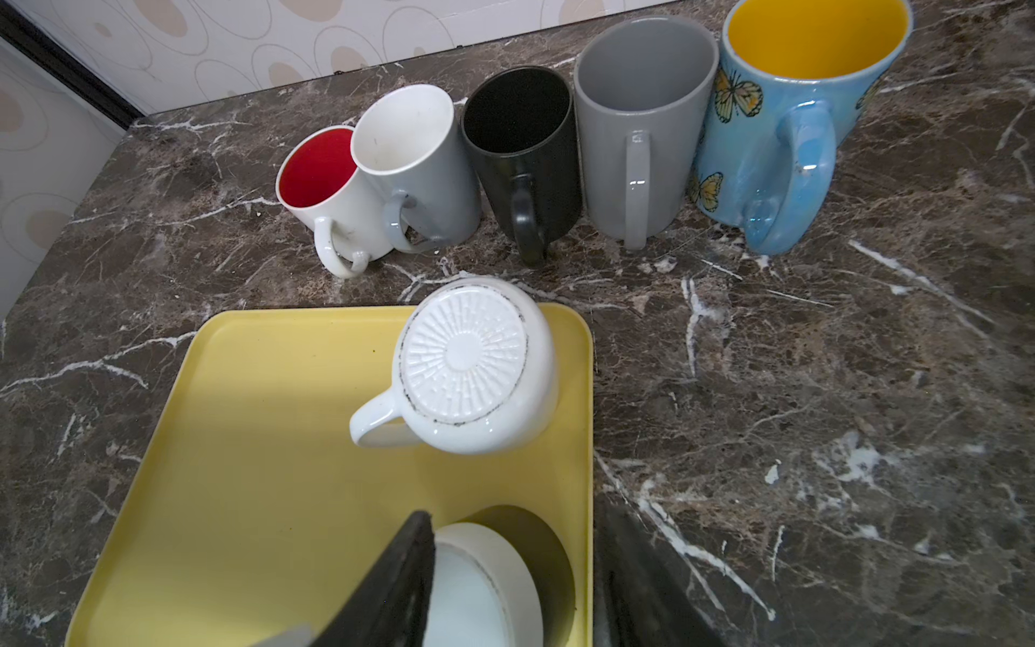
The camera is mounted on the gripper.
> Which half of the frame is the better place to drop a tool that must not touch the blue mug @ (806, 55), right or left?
left
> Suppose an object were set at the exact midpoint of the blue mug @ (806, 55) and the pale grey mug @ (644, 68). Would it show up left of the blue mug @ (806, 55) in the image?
yes
